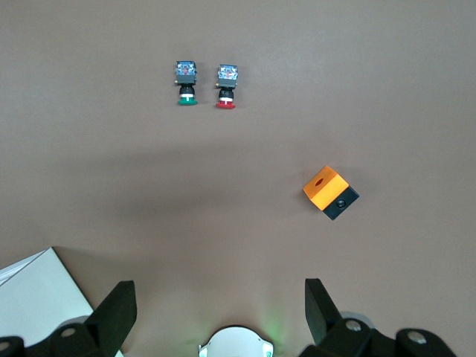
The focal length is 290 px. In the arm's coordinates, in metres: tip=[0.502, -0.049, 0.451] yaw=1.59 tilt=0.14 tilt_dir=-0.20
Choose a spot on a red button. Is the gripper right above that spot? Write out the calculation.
Red button: at (225, 85)
Going straight down, the gripper lands at: (238, 153)
Gap right in the picture ≈ -0.021 m
Gap up in the picture ≈ 0.135 m
Picture right, in the arm's axes = (cos(yaw), sin(yaw)) = (cos(1.59), sin(1.59)) = (-0.019, 1.000)
Picture up, in the arm's axes = (-sin(yaw), cos(yaw)) = (-1.000, -0.019)
Move = gap right * picture right + gap up * picture up = -0.021 * (-0.019, 1.000) + 0.135 * (-1.000, -0.019) = (-0.135, -0.024) m
Goal = tip + move = (0.502, -0.049) + (-0.135, -0.024) = (0.367, -0.073) m
Distance to move = sqrt((-0.135)^2 + (-0.024)^2) = 0.137 m
Lined up (within 0.02 m)? 0.137 >= 0.02, so no
